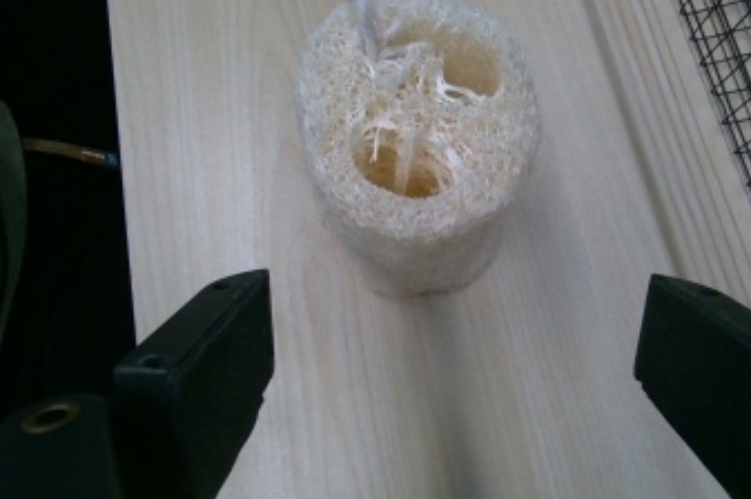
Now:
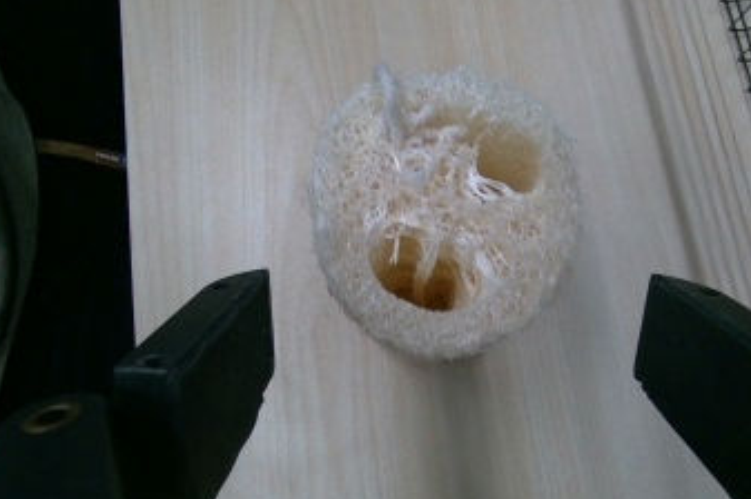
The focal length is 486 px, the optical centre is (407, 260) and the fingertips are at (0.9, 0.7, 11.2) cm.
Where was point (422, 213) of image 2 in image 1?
[397, 114]
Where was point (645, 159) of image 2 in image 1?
[603, 105]
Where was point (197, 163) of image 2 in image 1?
[186, 131]
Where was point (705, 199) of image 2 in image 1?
[659, 137]
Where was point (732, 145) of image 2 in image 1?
[680, 88]
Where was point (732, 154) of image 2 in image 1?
[680, 97]
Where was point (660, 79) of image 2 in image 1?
[612, 34]
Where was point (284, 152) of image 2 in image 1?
[268, 115]
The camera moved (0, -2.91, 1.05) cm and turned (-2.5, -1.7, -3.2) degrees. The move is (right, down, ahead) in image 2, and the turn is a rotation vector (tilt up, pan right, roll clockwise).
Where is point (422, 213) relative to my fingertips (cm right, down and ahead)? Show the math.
In image 1: (397, 114)
Lens distortion: small
Corrected for the turn = (397, 114) rotated by (2.5, 1.7, 3.2) degrees = (420, 91)
Shift in y = 91 - 213 = -122 px
Pixels from centre = 91 - 260 = -169 px
Depth = (focal length × move down - pixels from centre × move ahead) / shift = (486 × (-2.91) - (-169) × 1.05) / (-122) = (-1414.26 - (-177.45)) / (-122) = -1236.81 / (-122) = 10.1 cm
Right of the camera = (x - centre x) × depth / focal length = (422 - 407) × 10.1 / 486 = 0.3 cm
Down from the camera = (y - centre y) × depth / focal length = (213 - 260) × 10.1 / 486 = -1.0 cm
From the fingertips = (right, down, depth) - fingertips = (0.3, -1.0, 10.1) - (0.9, 0.7, 11.2) = (-0.6, -1.7, -1.1) cm
If I closed now, would that point be between the fingertips? no
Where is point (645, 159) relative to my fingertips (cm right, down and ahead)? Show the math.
In image 1: (603, 105)
Lens distortion: small
Corrected for the turn = (603, 105) rotated by (2.5, 1.7, 3.2) degrees = (632, 91)
Shift in y = 91 - 159 = -68 px
Pixels from centre = 91 - 260 = -169 px
Depth = (focal length × move down - pixels from centre × move ahead) / shift = (486 × (-2.91) - (-169) × 1.05) / (-68) = (-1414.26 - (-177.45)) / (-68) = -1236.81 / (-68) = 18.2 cm
Right of the camera = (x - centre x) × depth / focal length = (645 - 407) × 18.2 / 486 = 8.9 cm
Down from the camera = (y - centre y) × depth / focal length = (159 - 260) × 18.2 / 486 = -3.8 cm
From the fingertips = (right, down, depth) - fingertips = (8.9, -3.8, 18.2) - (0.9, 0.7, 11.2) = (8.0, -4.5, 7.0) cm
If I closed now, would that point be between the fingertips? no
